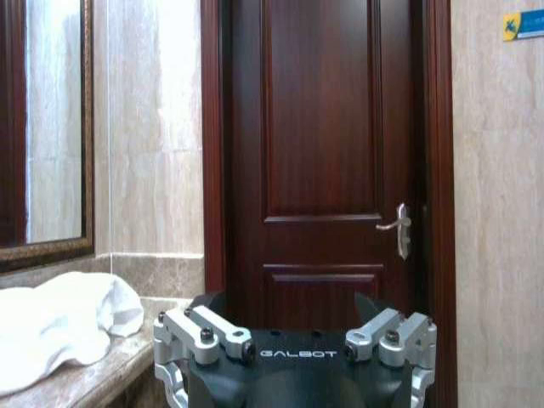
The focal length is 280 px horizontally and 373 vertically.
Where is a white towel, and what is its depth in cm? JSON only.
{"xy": [57, 322], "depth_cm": 57.8}
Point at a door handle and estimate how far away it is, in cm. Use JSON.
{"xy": [403, 223], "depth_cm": 96.4}
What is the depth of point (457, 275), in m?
0.86
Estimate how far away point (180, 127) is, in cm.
100.1
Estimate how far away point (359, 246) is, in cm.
100.0
